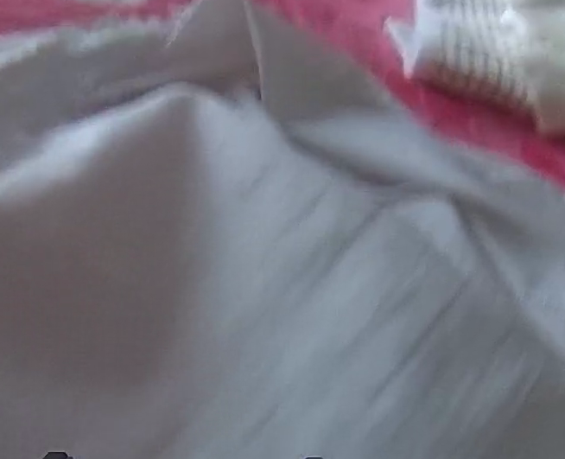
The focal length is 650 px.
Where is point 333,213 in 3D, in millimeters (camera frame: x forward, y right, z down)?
(283, 22, -7)

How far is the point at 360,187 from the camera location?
0.314m

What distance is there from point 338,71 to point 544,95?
8.43 inches

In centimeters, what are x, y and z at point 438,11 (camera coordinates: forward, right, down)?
(56.7, 14.6, -20.2)

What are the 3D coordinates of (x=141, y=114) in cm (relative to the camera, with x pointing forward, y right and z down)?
(30.1, -6.5, -5.5)

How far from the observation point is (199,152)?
29.6cm

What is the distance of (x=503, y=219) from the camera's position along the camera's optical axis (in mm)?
329

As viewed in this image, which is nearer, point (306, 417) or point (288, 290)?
point (306, 417)

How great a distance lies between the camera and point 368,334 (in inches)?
9.86

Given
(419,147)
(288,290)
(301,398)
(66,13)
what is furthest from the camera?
(66,13)

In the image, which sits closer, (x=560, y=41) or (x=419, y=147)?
(x=419, y=147)

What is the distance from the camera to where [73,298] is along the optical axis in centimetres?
22.4

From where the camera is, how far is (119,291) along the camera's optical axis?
0.235m

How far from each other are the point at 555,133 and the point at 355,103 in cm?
22.2

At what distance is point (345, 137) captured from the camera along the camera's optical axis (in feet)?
1.136

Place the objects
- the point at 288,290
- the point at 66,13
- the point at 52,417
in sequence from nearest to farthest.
the point at 52,417 < the point at 288,290 < the point at 66,13

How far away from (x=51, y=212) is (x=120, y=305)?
0.158 feet

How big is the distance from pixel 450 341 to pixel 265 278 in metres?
0.078

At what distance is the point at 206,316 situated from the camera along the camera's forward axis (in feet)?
0.781

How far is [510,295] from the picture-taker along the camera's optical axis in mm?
281

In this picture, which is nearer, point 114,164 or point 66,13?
point 114,164

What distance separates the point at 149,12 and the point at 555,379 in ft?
1.214

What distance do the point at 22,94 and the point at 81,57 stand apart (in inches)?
1.66
